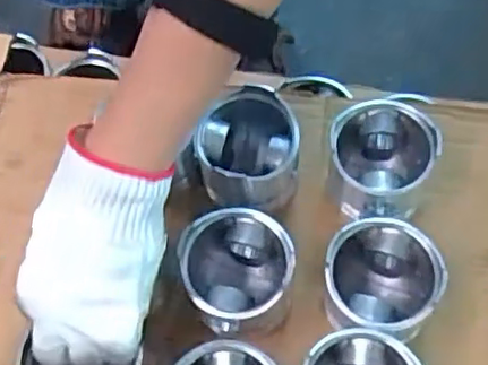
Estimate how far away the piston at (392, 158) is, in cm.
54.1
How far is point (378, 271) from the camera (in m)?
0.46
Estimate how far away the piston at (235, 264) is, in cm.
50.8
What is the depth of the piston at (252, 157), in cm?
54.4
